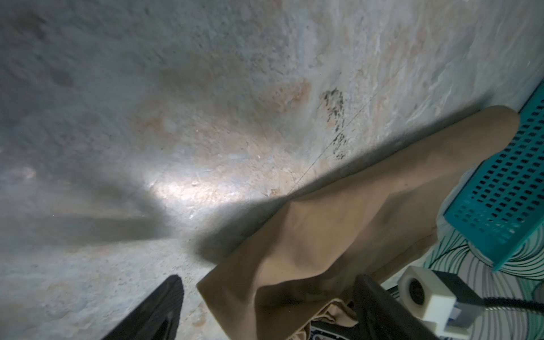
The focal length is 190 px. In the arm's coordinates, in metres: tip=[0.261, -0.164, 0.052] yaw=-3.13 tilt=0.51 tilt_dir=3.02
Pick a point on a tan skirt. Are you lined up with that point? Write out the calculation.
Tan skirt: at (339, 224)
Going straight down, the gripper lands at: (238, 222)
Offset right in the picture ≈ 0.075 m
Offset up in the picture ≈ -0.019 m
Picture right, in the arm's axes = (cos(yaw), sin(yaw)) = (cos(-3.13), sin(-3.13)) = (-1.000, -0.012)
Picture up, in the arm's axes = (-sin(yaw), cos(yaw)) = (0.012, -1.000)
Move = offset right * picture right + offset up * picture up = 0.075 * (-1.000, -0.012) + (-0.019) * (0.012, -1.000) = (-0.075, 0.018) m
Goal = tip + move = (0.261, -0.164) + (-0.075, 0.018) = (0.186, -0.146) m
Length of the move = sqrt((-0.075)^2 + 0.018^2) = 0.077 m
Lined up (within 0.02 m)? 0.077 >= 0.02, so no
